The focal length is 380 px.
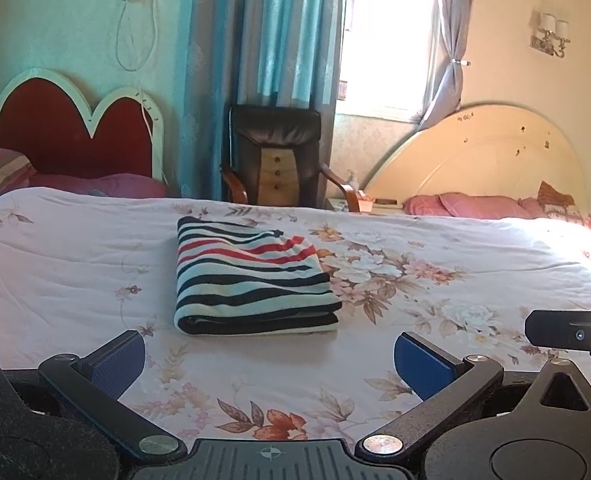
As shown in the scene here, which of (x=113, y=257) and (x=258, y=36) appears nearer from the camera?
(x=113, y=257)

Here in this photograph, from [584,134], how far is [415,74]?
152.2cm

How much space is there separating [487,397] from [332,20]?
195.4cm

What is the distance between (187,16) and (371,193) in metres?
1.398

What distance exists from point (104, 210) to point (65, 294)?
0.317 meters

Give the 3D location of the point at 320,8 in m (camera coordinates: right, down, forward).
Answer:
(0.141, -1.147, 1.654)

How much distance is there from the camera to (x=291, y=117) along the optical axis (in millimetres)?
1766

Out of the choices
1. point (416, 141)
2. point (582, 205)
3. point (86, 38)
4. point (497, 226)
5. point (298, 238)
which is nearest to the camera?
point (298, 238)

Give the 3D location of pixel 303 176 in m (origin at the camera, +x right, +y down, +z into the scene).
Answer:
(0.042, -0.308, 1.838)

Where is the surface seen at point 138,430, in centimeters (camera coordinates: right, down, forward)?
(-3.0, 3.8, 6.4)

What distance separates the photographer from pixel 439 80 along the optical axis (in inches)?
76.25

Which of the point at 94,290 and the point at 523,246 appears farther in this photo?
the point at 523,246

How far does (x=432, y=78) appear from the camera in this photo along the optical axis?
6.444 feet

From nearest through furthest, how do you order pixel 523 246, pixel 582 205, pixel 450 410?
pixel 450 410
pixel 523 246
pixel 582 205

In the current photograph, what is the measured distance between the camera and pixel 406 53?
1911 millimetres

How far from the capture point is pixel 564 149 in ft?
7.217

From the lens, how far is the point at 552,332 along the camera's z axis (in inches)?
5.82

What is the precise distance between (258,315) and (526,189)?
8.127 ft

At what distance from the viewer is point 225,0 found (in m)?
1.550

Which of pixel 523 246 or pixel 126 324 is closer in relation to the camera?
pixel 126 324

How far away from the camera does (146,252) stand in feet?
2.058

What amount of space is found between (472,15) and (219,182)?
1.761m

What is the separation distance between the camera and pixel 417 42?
1885mm
